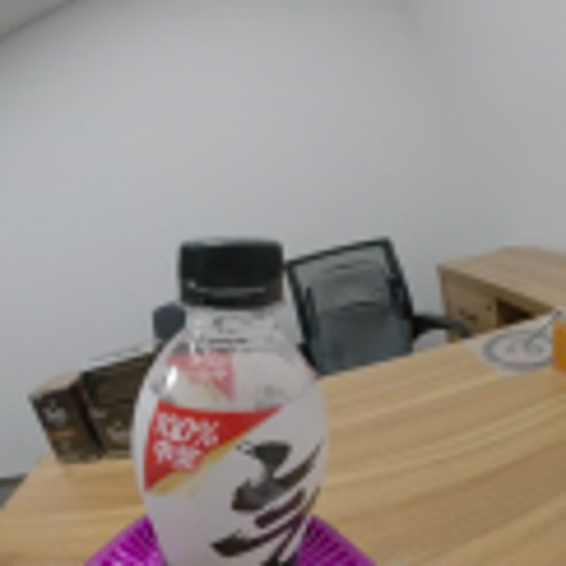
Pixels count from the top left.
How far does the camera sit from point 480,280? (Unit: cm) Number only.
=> 116.3
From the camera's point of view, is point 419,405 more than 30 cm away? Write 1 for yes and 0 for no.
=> 1
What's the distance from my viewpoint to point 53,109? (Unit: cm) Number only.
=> 162.1
